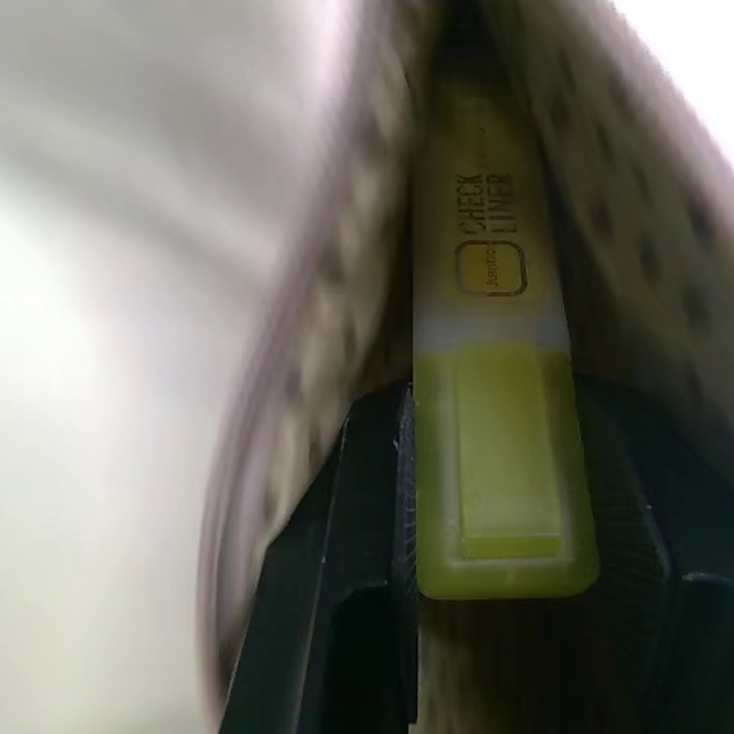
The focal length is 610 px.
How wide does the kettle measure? I don't see a kettle.
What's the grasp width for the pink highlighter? I don't see the pink highlighter anywhere in the frame.
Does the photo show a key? No.
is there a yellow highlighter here Yes.
